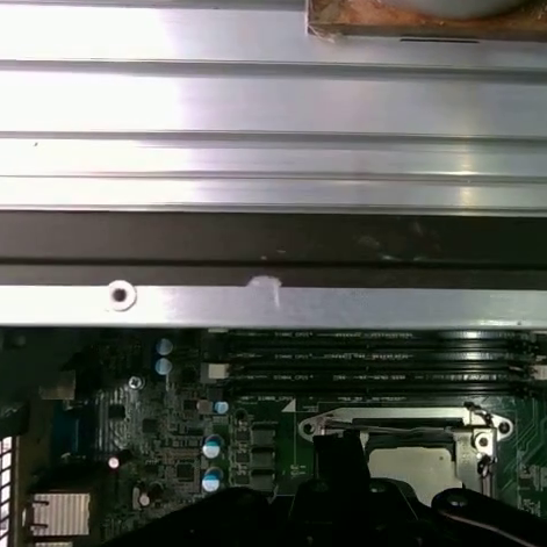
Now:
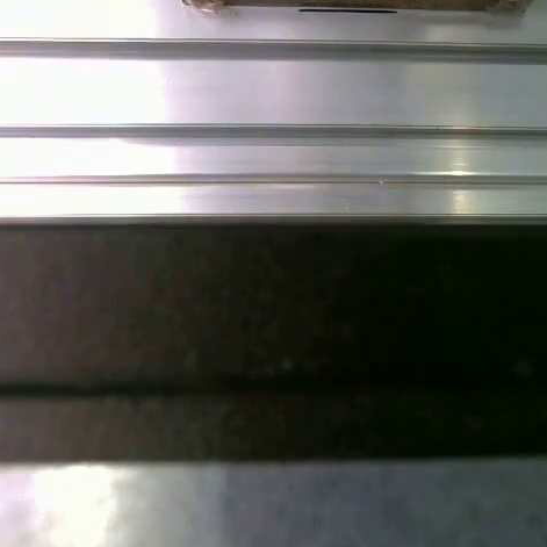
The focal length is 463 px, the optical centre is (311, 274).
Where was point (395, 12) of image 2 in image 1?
[477, 42]
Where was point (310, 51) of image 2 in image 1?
[409, 73]
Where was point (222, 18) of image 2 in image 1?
[339, 45]
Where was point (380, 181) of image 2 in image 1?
[460, 179]
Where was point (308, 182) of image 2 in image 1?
[404, 179]
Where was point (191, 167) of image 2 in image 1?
[312, 165]
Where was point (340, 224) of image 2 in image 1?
[427, 212]
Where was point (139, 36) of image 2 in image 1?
[273, 59]
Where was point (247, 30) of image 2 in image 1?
[359, 56]
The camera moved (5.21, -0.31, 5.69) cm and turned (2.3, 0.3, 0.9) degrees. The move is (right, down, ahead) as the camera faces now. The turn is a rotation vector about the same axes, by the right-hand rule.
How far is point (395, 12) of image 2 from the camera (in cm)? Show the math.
In image 1: (477, 42)
Lens distortion: small
Corrected for the turn = (477, 42) rotated by (-2.3, -0.3, -0.9) degrees = (468, 63)
Parallax in x = 468 - 395 = 73 px
Pixels from centre = 468 - 311 = 157 px
Depth = (focal length * move right - pixels from centre * move ahead) / parallax = (463 * 5.21 - 157 * 5.69) / 73 = (2412.23 - 893.33) / 73 = 1518.9 / 73 = 20.8 cm
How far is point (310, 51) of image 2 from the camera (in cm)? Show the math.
In image 1: (409, 73)
Lens distortion: small
Corrected for the turn = (409, 73) rotated by (-2.3, -0.3, -0.9) degrees = (402, 93)
Parallax in x = 402 - 310 = 92 px
Pixels from centre = 402 - 311 = 91 px
Depth = (focal length * move right - pixels from centre * move ahead) / parallax = (463 * 5.21 - 91 * 5.69) / 92 = (2412.23 - 517.79) / 92 = 1894.44 / 92 = 20.6 cm
